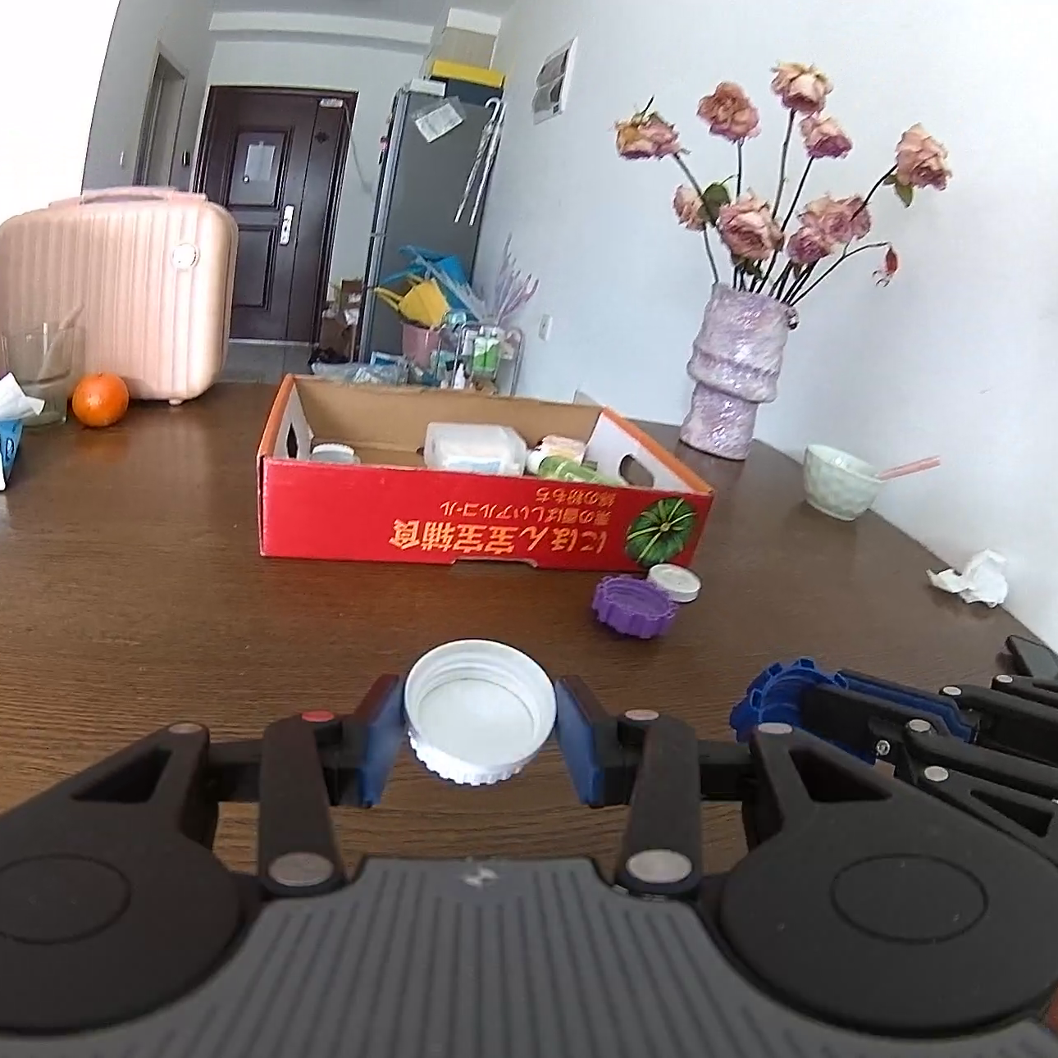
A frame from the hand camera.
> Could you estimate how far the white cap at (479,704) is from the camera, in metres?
0.15 m
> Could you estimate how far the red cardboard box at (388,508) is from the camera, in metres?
0.38 m
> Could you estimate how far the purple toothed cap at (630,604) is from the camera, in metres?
0.37 m
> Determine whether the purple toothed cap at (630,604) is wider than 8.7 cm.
No
